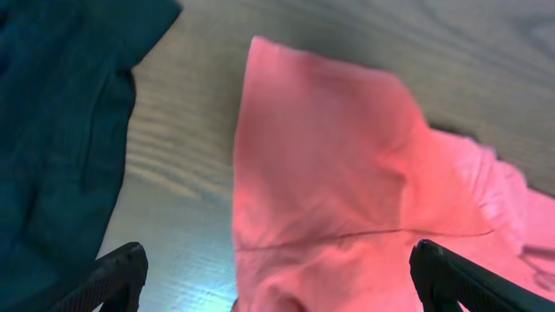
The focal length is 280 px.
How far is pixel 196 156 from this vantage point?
252 mm

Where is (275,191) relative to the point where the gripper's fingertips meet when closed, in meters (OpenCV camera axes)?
(-0.003, -0.004, 0.153)

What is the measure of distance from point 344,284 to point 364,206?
6.8 cm

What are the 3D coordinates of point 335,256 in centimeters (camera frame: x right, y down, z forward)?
(4.7, 8.5, 23.9)

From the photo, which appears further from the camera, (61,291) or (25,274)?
(25,274)

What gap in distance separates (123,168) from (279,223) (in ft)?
0.47

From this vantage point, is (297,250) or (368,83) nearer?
(297,250)

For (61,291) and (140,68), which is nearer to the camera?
(61,291)

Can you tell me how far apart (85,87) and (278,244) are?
0.724ft

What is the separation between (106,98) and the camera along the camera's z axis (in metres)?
0.25

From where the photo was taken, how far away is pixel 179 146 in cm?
25.2

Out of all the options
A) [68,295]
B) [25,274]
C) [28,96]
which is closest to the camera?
[68,295]

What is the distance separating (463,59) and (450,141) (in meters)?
0.09

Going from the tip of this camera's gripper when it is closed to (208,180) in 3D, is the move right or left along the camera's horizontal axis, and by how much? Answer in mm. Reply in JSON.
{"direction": "left", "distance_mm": 62}

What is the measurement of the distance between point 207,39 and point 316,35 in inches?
4.16

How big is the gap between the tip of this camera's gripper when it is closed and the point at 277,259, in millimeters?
153

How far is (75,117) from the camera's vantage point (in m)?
0.24

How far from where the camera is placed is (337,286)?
23.3cm

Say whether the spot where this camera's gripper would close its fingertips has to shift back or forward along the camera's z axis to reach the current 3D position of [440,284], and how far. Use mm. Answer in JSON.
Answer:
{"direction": "back", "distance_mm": 17}

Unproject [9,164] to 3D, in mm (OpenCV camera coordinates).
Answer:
(-224, 6, 231)

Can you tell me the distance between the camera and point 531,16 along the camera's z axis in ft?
0.95

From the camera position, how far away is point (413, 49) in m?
0.28

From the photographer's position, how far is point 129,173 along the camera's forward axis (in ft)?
0.81

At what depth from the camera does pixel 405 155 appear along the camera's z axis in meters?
0.26

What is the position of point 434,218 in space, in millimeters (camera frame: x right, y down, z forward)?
(137, 55, 248)

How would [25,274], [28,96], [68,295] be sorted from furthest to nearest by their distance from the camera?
1. [28,96]
2. [25,274]
3. [68,295]

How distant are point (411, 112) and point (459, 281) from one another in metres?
0.22
